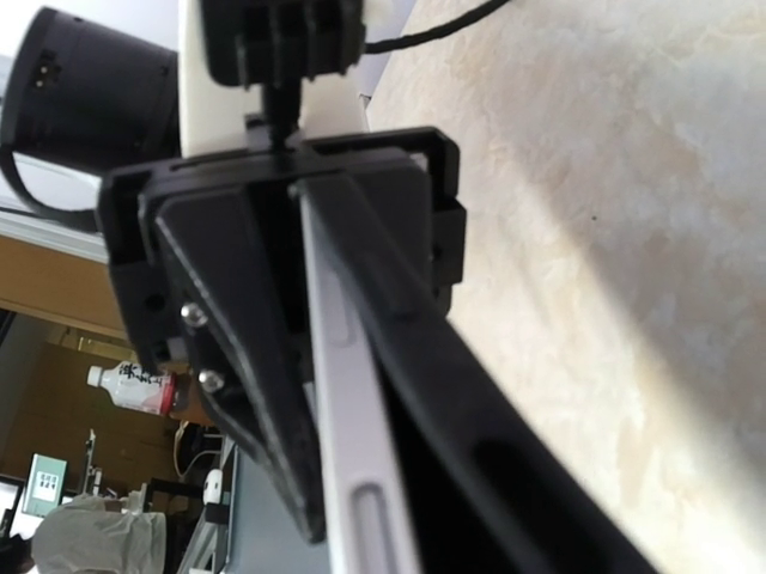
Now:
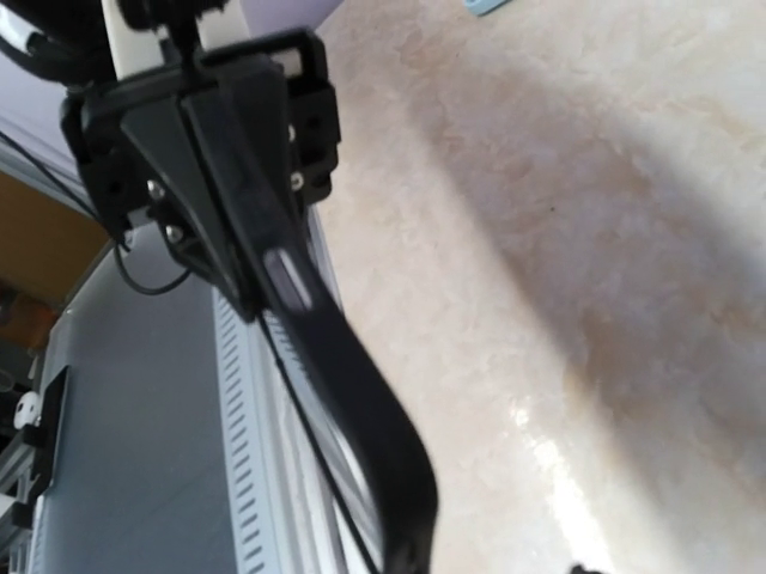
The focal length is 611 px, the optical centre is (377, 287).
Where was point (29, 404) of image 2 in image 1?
[213, 482]
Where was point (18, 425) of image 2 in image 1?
[205, 501]
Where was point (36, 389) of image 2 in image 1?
[219, 466]
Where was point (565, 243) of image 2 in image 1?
[611, 261]
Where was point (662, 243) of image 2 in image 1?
[721, 241]
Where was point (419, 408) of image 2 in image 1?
hidden
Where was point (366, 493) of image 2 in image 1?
moved
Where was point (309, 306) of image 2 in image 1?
moved
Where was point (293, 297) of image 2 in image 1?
moved
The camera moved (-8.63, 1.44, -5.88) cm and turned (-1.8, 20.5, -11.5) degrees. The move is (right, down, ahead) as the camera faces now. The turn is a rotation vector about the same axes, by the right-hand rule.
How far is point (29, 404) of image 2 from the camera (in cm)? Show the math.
In image 1: (213, 482)
Lens distortion: too large to triangulate
Depth by eye ≈ 76.4 cm
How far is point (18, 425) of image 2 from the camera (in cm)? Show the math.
In image 1: (205, 501)
Lens distortion: too large to triangulate
Depth by eye ≈ 75.4 cm
